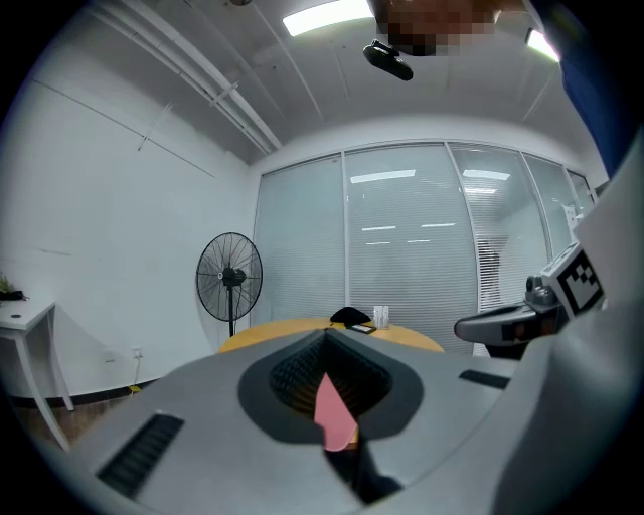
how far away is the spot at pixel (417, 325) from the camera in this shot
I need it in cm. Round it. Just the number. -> 97
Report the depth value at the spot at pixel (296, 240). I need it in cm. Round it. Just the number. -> 141
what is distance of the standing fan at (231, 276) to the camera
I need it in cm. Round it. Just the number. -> 117
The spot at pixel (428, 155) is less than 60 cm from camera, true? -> No.
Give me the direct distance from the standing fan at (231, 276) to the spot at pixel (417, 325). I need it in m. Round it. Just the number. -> 1.53
